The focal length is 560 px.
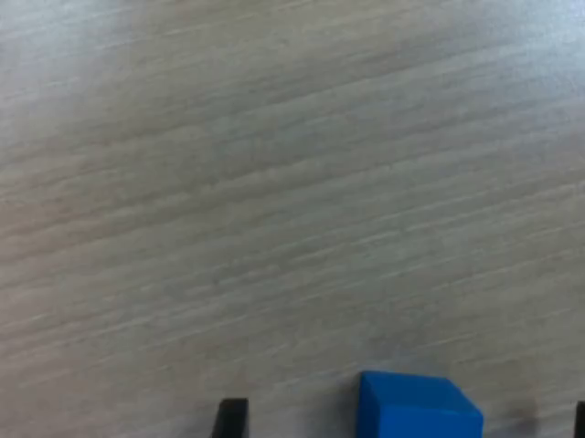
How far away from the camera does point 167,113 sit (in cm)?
15.0

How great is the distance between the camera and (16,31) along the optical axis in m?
0.146

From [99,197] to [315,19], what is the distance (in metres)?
0.075

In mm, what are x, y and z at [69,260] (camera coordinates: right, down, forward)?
(-60, 11, 152)

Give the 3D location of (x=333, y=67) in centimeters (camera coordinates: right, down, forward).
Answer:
(1.1, -4.2, 15.1)

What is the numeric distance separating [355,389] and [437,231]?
50 mm

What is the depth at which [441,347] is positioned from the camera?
160 millimetres

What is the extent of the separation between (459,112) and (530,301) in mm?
57

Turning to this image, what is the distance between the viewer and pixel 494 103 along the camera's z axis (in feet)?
0.508

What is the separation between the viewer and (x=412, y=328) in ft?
0.520

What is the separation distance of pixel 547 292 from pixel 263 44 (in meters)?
0.105

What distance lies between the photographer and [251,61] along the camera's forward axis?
15.0cm

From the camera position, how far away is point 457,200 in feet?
0.513

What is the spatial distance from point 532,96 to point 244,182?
0.083 metres

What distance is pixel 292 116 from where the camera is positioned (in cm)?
15.2

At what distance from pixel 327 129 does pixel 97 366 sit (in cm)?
9.1

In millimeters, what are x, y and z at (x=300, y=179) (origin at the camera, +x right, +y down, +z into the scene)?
(2, -11, 153)

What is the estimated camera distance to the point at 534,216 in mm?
158
